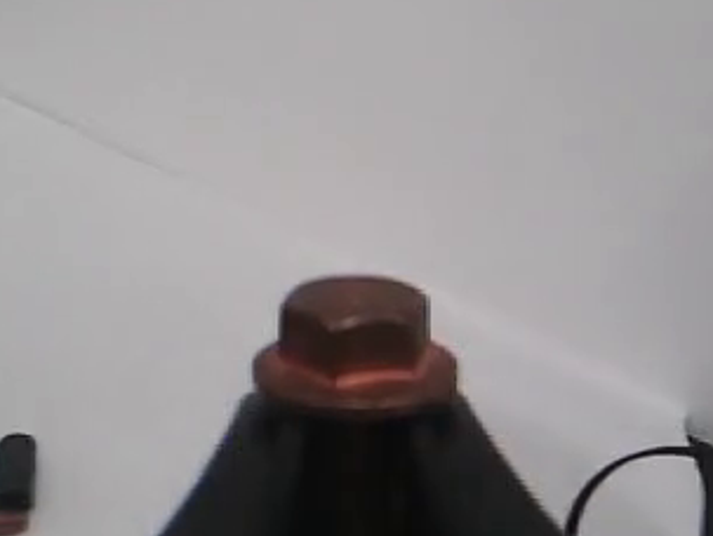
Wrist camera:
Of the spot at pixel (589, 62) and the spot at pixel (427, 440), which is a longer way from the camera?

the spot at pixel (589, 62)

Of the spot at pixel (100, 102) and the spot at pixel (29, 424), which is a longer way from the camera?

the spot at pixel (100, 102)

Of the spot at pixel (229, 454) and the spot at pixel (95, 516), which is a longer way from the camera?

the spot at pixel (95, 516)

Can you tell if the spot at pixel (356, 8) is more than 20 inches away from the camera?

yes

